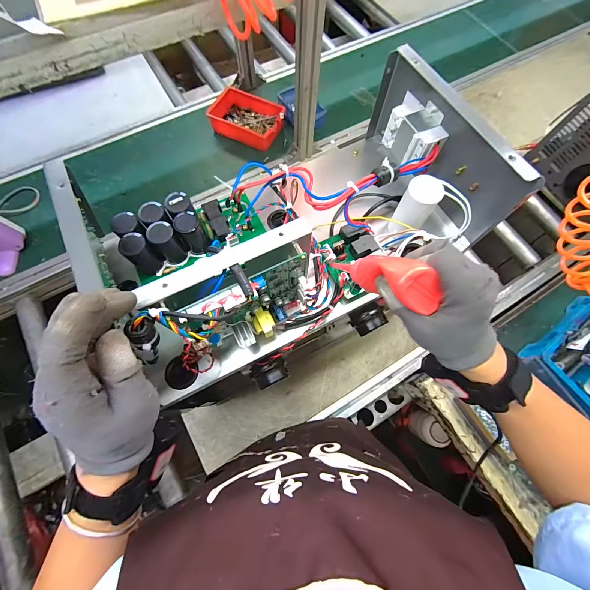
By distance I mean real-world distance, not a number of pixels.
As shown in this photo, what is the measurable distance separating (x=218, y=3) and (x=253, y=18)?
0.241ft

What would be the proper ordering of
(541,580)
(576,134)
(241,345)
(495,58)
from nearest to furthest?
(541,580) → (241,345) → (576,134) → (495,58)

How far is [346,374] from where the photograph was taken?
0.628 meters

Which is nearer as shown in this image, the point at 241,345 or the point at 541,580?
the point at 541,580

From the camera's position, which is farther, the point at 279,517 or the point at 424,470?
the point at 424,470

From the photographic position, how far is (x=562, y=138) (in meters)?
0.746

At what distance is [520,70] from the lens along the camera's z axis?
0.968 meters

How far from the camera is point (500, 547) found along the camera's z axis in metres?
0.195

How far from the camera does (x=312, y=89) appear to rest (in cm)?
64.0

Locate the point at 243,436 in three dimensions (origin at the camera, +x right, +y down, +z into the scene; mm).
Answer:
(-106, 294, 582)

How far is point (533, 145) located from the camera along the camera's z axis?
32.25 inches

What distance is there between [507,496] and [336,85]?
1.367 m

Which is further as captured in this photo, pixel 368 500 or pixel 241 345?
pixel 241 345

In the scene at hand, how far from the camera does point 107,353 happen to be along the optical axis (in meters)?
0.200

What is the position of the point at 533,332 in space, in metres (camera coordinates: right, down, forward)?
(0.566, 0.091, 0.659)

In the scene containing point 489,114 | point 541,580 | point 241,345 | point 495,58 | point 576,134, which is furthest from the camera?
point 495,58

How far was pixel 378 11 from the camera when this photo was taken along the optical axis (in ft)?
3.683

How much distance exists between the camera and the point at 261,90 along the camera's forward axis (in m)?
0.945

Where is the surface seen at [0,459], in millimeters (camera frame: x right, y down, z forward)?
(-626, 351, 604)

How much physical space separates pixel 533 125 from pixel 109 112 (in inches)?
53.79

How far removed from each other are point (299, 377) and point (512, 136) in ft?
3.265

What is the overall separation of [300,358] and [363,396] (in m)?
0.162

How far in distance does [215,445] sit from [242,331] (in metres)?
0.374
